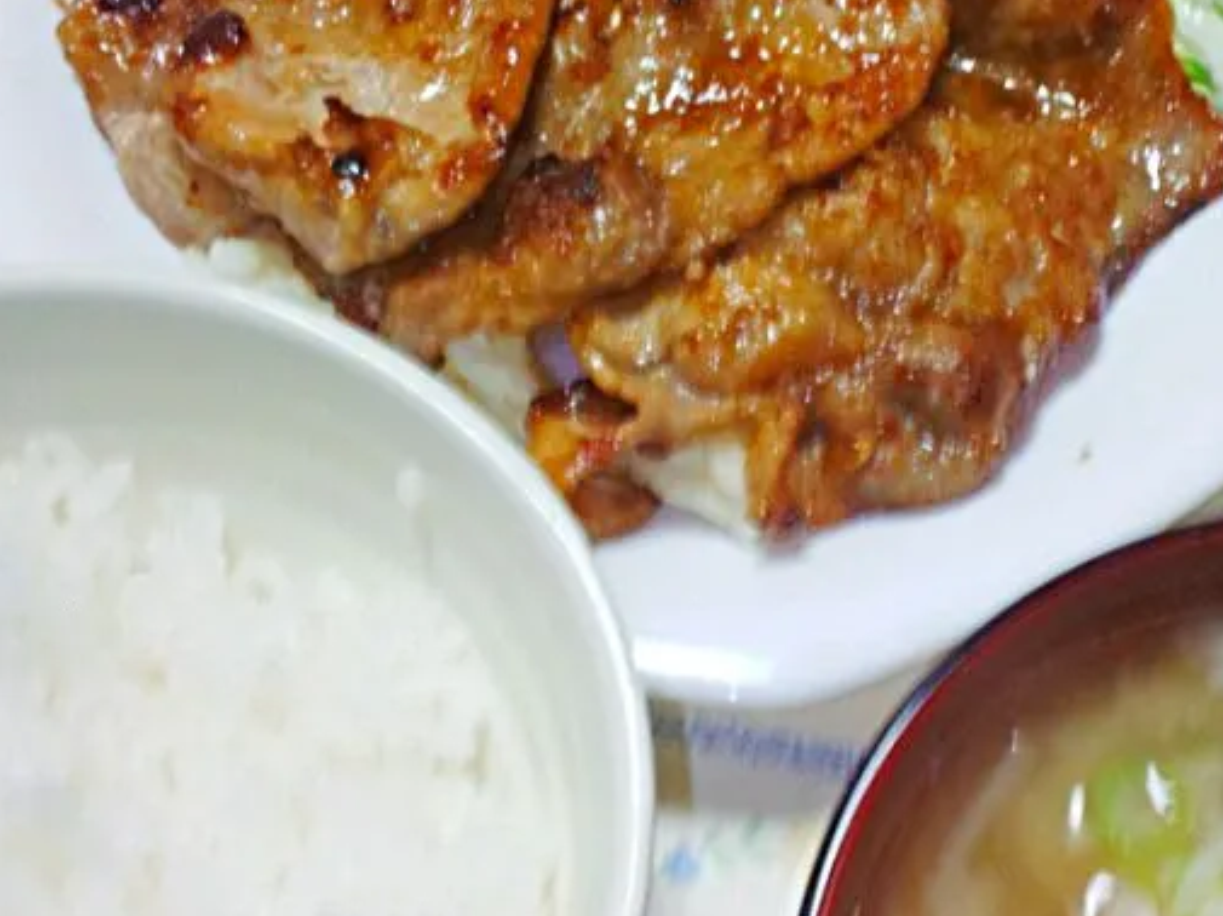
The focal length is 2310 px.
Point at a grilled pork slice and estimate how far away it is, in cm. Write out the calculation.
Pixel: (909, 272)
Edges: (594, 524), (1175, 54)
Size in pixels = sqrt((1175 - 594)^2 + (524 - 54)^2) = 747 px
Actual size: about 10.6 cm
Depth = focal length * actual size / size in pixels = 2310 * 10.6 / 747 = 32.8 cm
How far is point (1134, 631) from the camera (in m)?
0.289
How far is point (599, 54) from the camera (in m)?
0.335
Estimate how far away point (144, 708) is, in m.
0.262
